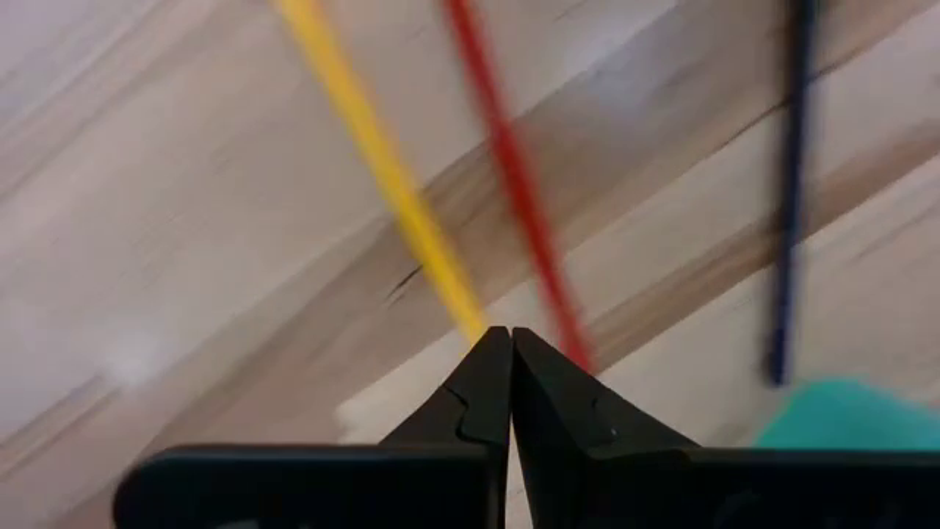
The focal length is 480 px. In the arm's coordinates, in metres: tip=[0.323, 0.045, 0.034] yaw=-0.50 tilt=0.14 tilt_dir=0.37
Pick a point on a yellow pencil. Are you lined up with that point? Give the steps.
Yellow pencil: pixel (385, 169)
Where the gripper would land: (492, 293)
Error right in the image ≈ -0.032 m
Error up in the image ≈ 0.040 m
Image right, in the arm's axes = (cos(yaw), sin(yaw)) = (cos(-0.50), sin(-0.50)) = (0.878, -0.479)
Image up, in the arm's axes = (-sin(yaw), cos(yaw)) = (0.479, 0.878)
Move = error right × image right + error up × image up = -0.032 × (0.878, -0.479) + 0.040 × (0.479, 0.878) = (-0.009, 0.050) m
Goal = tip + move = (0.323, 0.045) + (-0.009, 0.050) = (0.314, 0.095) m
Length of the move = √((-0.009)² + 0.050²) = 0.051 m
Lined up (within 0.02 m)? 0.051 ≥ 0.02, so no
